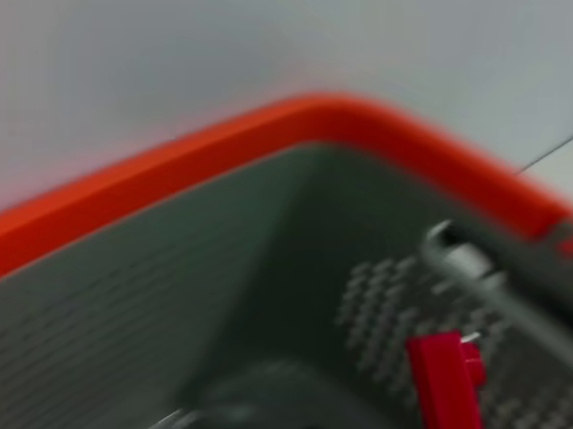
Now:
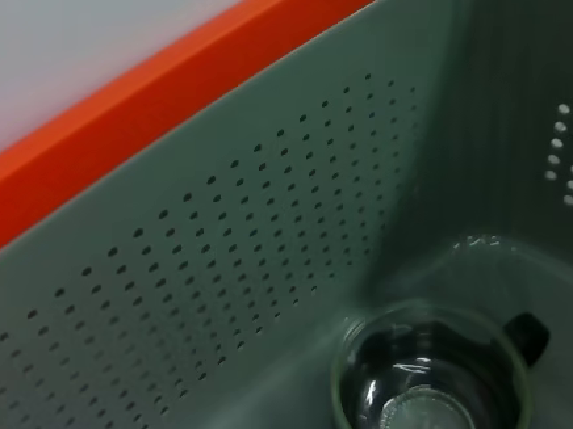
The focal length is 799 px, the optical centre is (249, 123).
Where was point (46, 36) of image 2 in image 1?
[4, 156]
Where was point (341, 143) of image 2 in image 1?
[192, 271]
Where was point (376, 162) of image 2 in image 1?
[214, 289]
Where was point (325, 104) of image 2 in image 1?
[188, 238]
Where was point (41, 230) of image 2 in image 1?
out of view
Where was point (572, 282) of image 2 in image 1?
[344, 411]
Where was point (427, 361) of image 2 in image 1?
out of view
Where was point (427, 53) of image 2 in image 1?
[268, 211]
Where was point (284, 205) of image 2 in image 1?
[138, 315]
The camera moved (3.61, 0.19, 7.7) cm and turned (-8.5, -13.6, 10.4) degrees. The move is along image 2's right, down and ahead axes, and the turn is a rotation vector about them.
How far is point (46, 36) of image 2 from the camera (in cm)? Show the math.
Same point in image 1: (4, 156)
Lens distortion: small
Corrected for the turn = (4, 156) rotated by (8.5, 13.6, -10.4) degrees = (199, 64)
Shift in x = 199 − 46 = 153 px
Pixels from centre = 199 − 249 = -50 px
Depth = (focal length × move right − pixels from centre × move ahead) / shift = (799 × 3.61 − (-50) × 7.7) / 153 = (2884.39 − (-385)) / 153 = 3269.39 / 153 = 21.4 cm
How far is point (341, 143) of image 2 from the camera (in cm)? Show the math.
Same point in image 1: (192, 271)
Lens distortion: small
Corrected for the turn = (192, 271) rotated by (8.5, 13.6, -10.4) degrees = (399, 143)
Shift in x = 399 − 341 = 58 px
Pixels from centre = 399 − 249 = 150 px
Depth = (focal length × move right − pixels from centre × move ahead) / shift = (799 × 3.61 − 150 × 7.7) / 58 = (2884.39 − 1155) / 58 = 1729.39 / 58 = 29.8 cm
